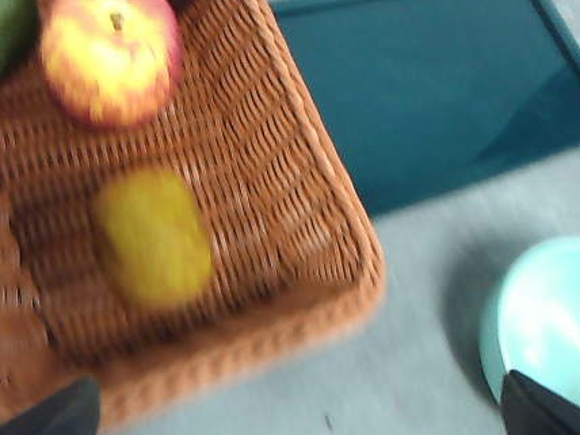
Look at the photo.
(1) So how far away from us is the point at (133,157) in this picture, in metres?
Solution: ~0.353 metres
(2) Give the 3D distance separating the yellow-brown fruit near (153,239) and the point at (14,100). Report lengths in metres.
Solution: ~0.129 metres
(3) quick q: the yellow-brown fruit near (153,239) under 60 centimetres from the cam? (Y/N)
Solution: Y
